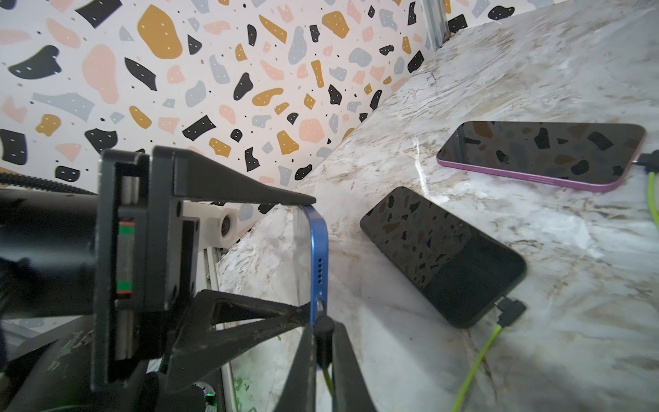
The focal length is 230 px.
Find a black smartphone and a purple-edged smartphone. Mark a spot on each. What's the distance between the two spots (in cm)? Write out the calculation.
Black smartphone: pixel (461, 268), depth: about 18.8 cm
Purple-edged smartphone: pixel (582, 156), depth: about 19.3 cm
Gap in the image plane: about 13.5 cm
Depth gap = 19.3 - 18.8 = 0.5 cm
Distance = sqrt(gap in the image plane^2 + depth gap^2) = sqrt(13.5^2 + 0.5^2) = 13.5 cm
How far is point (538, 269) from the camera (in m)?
0.166
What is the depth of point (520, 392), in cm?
13.3
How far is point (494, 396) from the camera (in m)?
0.137
